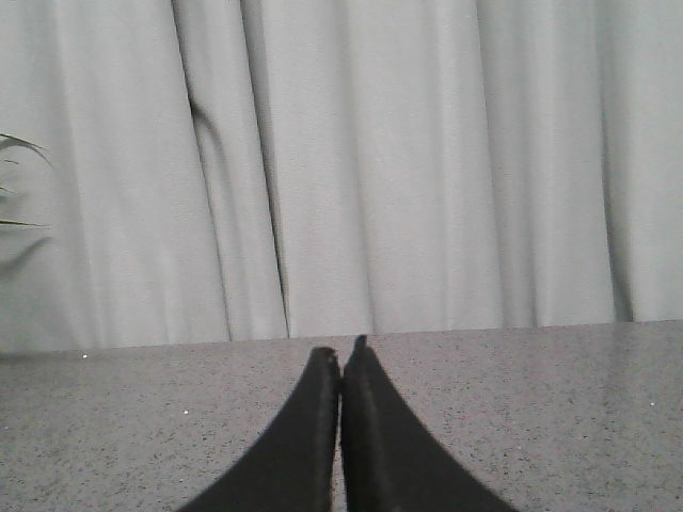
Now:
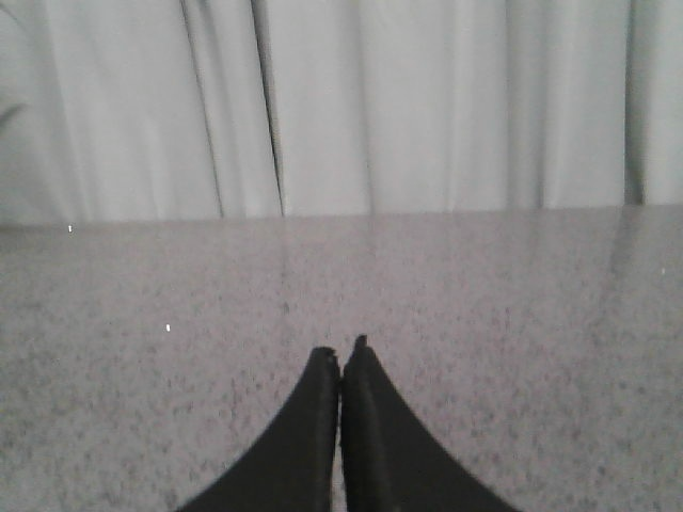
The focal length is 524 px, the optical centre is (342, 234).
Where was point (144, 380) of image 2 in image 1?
out of view
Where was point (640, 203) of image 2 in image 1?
[631, 320]
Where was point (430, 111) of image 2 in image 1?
[426, 238]
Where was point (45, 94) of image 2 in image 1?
[70, 230]
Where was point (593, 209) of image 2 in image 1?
[586, 329]
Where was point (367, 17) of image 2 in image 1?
[365, 157]
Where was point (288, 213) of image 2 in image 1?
[294, 336]
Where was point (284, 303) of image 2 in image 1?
hidden
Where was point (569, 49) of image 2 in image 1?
[550, 185]
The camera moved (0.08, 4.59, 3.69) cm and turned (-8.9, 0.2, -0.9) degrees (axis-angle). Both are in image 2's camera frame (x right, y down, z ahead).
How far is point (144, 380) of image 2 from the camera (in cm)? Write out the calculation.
Match in image 1: out of view, so can't triangulate
Depth by eye ≈ 31.0 cm
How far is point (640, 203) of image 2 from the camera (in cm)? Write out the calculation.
Match in image 1: (631, 320)
Lens distortion: small
With the camera's turn undone = (631, 320) rotated by (8.9, -0.2, 0.9) degrees = (624, 242)
Disparity in y = 242 − 203 = 39 px
Pixels from centre = 242 − 234 = 8 px
Depth = (focal length × move down − pixels from centre × move ahead) / disparity = (524 × 4.59 − 8 × 3.69) / 39 = (2405.16 − 29.52) / 39 = 2375.64 / 39 = 60.9 cm
